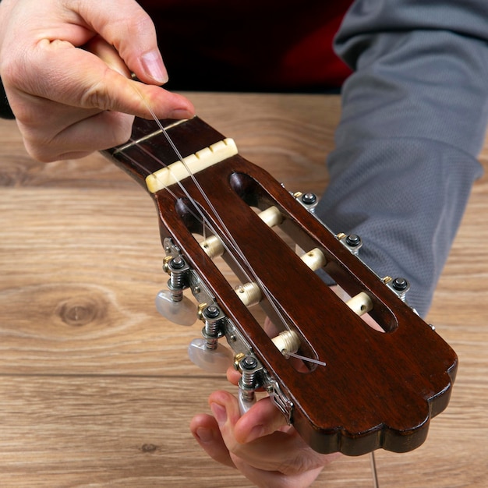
Side to side, the width of the tuning peg @ (210, 356) is about 0.016 meters.
The distance from the camera to the classical guitar @ (291, 291) is 0.540 meters.
